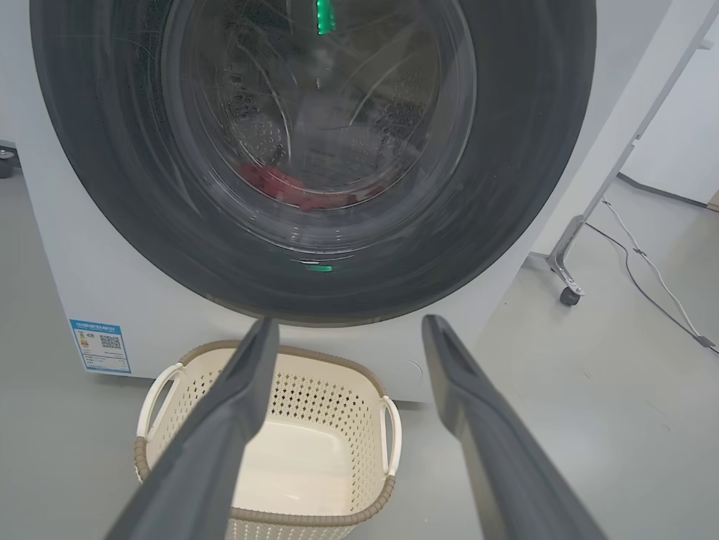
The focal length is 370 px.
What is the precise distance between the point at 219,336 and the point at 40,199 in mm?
244

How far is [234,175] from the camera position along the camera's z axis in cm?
39.0

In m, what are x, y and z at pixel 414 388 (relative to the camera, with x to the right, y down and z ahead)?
(0.094, 0.202, 0.623)

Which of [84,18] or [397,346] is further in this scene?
[397,346]

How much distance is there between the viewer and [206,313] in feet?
1.487

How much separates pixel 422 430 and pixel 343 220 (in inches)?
16.39

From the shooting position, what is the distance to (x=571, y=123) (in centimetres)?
33.2

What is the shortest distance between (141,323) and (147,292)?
0.051 meters

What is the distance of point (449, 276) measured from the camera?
0.421 metres

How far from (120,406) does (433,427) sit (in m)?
0.497

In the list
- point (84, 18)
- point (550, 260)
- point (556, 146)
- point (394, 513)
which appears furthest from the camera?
point (550, 260)

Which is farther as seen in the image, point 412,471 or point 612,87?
point 412,471

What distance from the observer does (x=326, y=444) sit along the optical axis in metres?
0.517

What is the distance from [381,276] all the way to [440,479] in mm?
376

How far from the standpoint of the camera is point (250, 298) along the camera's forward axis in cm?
41.6

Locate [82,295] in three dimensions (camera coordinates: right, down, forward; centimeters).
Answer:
(-32.7, 3.0, 41.2)

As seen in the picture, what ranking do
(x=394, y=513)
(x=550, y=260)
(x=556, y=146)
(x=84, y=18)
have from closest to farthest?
1. (x=84, y=18)
2. (x=556, y=146)
3. (x=394, y=513)
4. (x=550, y=260)

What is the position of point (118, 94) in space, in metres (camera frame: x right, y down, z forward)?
(-0.201, -0.147, 0.298)

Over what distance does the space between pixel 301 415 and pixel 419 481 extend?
214 mm

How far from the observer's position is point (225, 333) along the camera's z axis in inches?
18.68

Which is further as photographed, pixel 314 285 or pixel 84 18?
pixel 314 285

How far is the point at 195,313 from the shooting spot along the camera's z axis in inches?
17.65

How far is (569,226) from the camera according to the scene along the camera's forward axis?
1.125 meters
